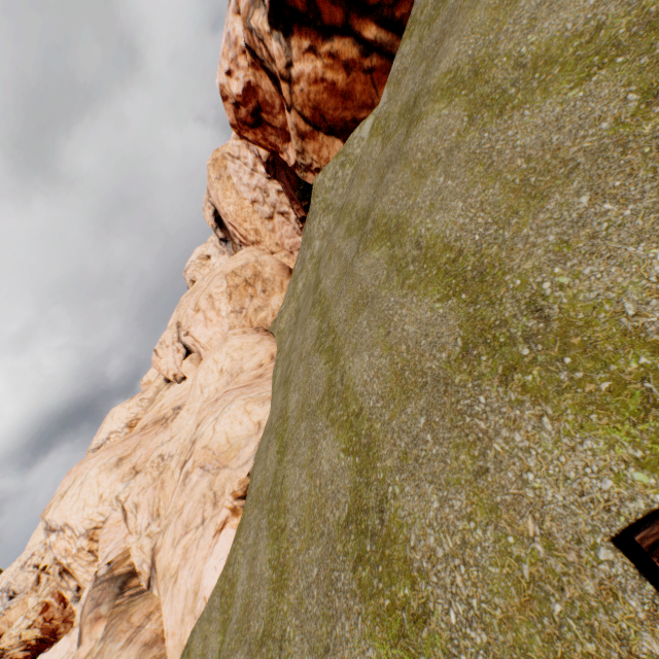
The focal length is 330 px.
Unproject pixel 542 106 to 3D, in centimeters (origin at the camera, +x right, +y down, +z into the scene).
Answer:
(293, -308, 455)

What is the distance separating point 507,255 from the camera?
414 centimetres

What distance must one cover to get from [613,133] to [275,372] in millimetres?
17912

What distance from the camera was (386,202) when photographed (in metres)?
8.23

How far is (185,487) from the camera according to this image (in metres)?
14.7

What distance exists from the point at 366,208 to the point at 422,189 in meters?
3.96

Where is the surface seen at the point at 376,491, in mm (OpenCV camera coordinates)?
(652, 2257, 4586)

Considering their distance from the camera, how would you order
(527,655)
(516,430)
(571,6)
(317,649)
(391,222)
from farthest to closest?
(391,222) → (571,6) → (317,649) → (516,430) → (527,655)

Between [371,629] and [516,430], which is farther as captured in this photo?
[371,629]

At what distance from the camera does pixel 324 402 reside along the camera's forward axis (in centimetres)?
746

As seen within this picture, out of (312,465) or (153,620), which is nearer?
(312,465)

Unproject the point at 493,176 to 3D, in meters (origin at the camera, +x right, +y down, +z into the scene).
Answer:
(2.46, -2.29, 4.93)

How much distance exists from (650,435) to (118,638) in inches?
702

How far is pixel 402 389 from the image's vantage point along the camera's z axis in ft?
16.6

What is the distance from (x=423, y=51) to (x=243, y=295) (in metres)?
25.2

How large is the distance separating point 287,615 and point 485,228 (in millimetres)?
6771

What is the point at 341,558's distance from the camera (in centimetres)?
464

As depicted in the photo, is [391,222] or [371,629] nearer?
[371,629]

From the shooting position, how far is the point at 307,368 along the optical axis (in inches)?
398

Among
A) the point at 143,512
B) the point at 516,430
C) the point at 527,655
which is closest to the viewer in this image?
the point at 527,655

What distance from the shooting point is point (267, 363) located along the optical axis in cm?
2184

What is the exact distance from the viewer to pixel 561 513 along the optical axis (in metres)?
2.57

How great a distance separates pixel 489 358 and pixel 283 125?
2838 cm
